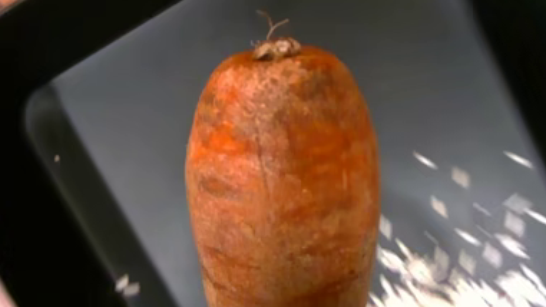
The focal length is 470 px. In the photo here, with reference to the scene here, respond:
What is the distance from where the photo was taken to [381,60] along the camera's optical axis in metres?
0.166

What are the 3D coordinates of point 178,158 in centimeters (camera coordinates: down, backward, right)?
(0.2, -17.8, -3.6)

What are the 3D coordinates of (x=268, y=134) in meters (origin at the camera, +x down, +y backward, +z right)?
(-0.003, -0.064, -0.001)

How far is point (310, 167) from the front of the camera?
0.211ft

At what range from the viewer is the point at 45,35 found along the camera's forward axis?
0.572 ft

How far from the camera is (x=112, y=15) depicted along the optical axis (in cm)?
17.5

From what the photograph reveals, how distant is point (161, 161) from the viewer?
0.588 ft

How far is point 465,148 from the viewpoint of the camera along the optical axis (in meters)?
0.165

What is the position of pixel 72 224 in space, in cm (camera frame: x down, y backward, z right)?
(2.8, -18.5, -7.9)

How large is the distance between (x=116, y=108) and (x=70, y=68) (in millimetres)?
23

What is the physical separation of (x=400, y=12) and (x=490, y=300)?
11.0cm

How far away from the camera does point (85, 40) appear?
0.581ft

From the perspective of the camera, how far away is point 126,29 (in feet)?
0.579

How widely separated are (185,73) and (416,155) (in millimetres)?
89

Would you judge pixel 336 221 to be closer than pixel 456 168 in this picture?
Yes

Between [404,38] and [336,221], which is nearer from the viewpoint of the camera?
[336,221]

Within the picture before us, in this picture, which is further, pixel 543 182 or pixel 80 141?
pixel 80 141

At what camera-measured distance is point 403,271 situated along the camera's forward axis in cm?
17.1

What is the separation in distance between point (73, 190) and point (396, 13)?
138mm

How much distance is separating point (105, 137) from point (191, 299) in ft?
0.234

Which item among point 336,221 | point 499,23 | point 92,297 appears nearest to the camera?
point 336,221

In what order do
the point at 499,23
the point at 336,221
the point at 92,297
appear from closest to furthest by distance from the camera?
the point at 336,221
the point at 499,23
the point at 92,297
